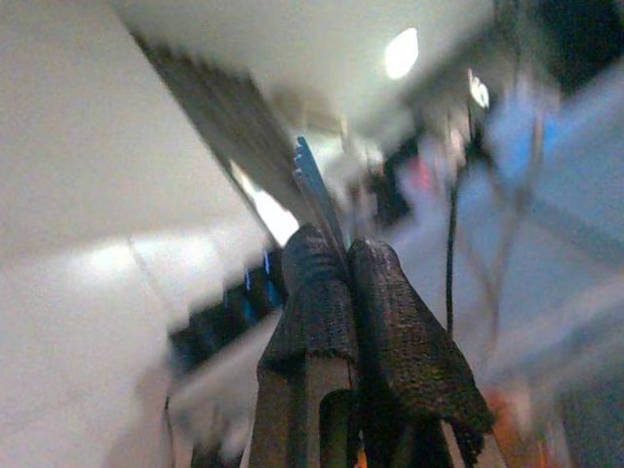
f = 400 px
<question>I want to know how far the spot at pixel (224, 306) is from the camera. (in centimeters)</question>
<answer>79</answer>
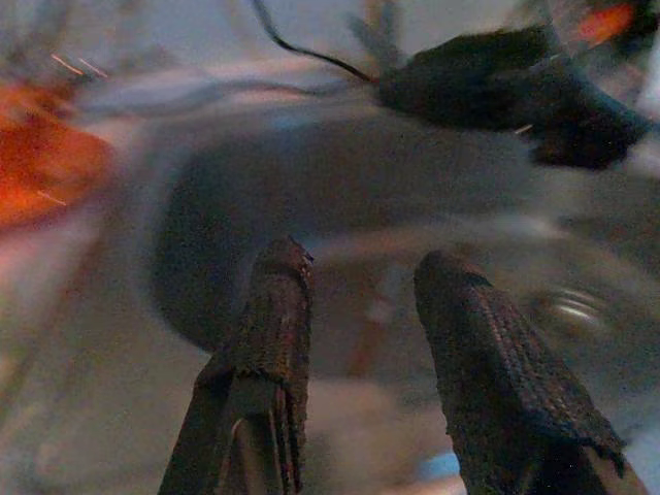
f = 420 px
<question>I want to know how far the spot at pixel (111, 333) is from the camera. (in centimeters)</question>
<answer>17</answer>
